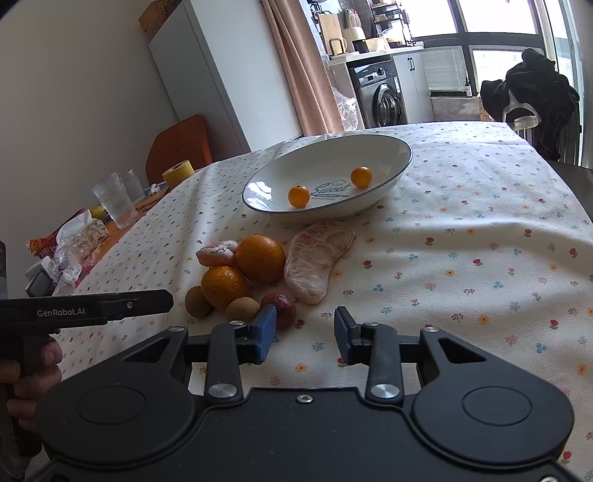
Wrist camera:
Point to the white plate, then give the depth in cm. [392, 147], 31.3 cm
Going by depth from the camera, is the yellow tape roll the nearer one relative to the spot at [450, 327]? Answer yes or no. No.
Along the viewing direction, how far away is the peeled segment seen at [217, 252]? I need it in cm. 21.3
So how far away from us is the peeled pomelo wedge seen at [315, 259] in this picture? I need it in cm. 21.8
